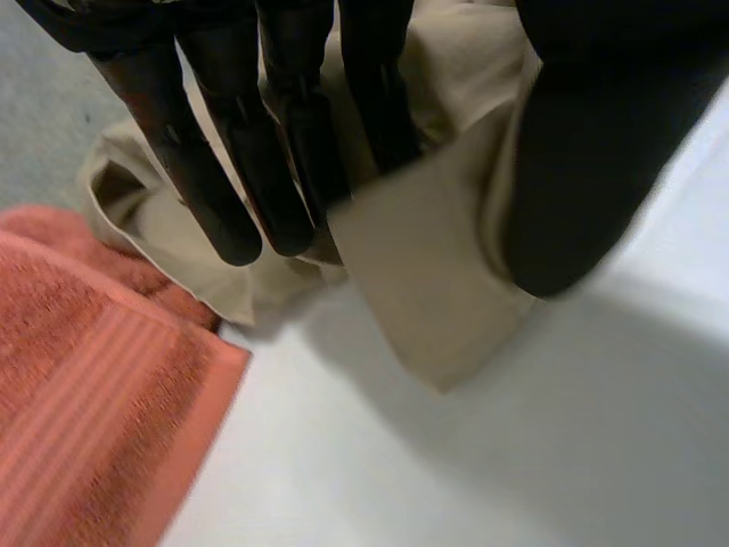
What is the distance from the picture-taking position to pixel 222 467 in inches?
7.38

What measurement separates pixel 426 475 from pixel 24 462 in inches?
5.67

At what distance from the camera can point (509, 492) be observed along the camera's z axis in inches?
5.49

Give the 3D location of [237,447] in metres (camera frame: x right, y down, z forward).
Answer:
(-0.055, 0.073, 0.190)

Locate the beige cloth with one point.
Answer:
(422,275)

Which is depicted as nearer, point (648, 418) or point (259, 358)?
point (648, 418)

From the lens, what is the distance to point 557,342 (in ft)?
0.511

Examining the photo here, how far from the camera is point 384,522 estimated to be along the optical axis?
0.150 metres

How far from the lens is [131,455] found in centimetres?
17.8

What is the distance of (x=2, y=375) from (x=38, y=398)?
0.052 feet

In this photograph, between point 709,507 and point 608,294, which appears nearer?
point 709,507

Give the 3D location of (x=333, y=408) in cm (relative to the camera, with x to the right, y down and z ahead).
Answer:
(-1.3, 5.3, 18.1)

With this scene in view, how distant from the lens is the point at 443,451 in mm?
154

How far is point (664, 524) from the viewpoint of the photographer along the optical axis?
12.0 cm

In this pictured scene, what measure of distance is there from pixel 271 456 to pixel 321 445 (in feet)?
0.076

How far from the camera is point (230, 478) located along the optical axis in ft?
0.602

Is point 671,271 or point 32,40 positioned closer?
point 671,271

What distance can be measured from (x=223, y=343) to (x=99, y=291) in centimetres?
6.0
